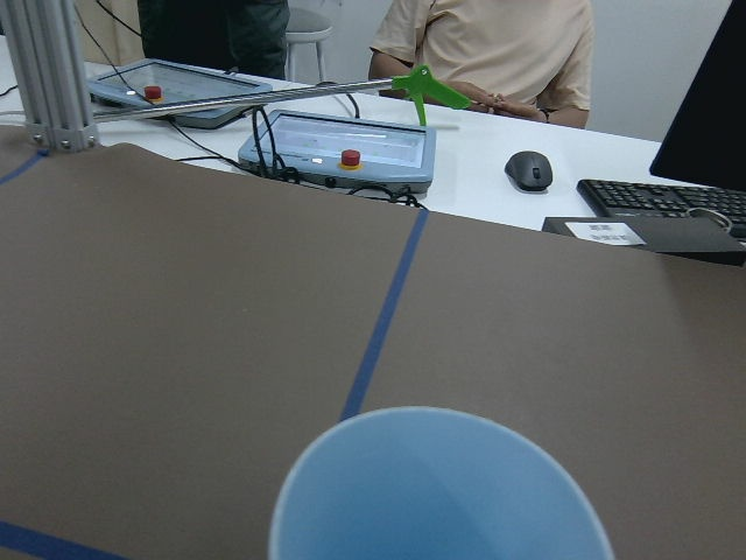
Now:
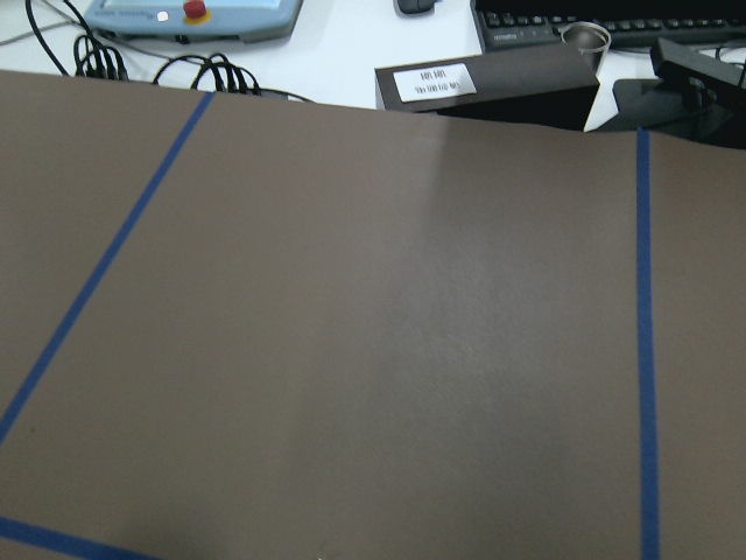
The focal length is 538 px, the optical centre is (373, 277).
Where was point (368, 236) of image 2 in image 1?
[636, 337]
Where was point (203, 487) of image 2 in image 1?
out of view
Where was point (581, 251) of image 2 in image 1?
out of view
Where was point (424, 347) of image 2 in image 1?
out of view
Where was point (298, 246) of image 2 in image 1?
[573, 339]
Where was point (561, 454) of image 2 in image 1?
out of view
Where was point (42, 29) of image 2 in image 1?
[190, 157]
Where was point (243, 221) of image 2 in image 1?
[505, 311]
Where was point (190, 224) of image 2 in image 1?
[453, 309]
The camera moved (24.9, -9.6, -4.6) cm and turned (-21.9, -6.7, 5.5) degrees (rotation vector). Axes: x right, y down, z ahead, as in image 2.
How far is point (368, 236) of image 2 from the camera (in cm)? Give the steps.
In image 1: (636, 337)
Lens distortion: small
Corrected for the turn = (636, 337) rotated by (21.9, 6.7, -5.5) degrees = (728, 92)
Shift in x = 728 - 368 = 360 px
Pixels from centre = 728 - 373 = 355 px
Depth = (focal length * move right - pixels from centre * move ahead) / shift = (538 * 24.9 - 355 * (-4.6)) / 360 = (13396.2 - (-1633)) / 360 = 15029.2 / 360 = 41.7 cm
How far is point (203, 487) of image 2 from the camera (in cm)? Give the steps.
In image 1: out of view, so can't triangulate
Depth ~ 32.5 cm
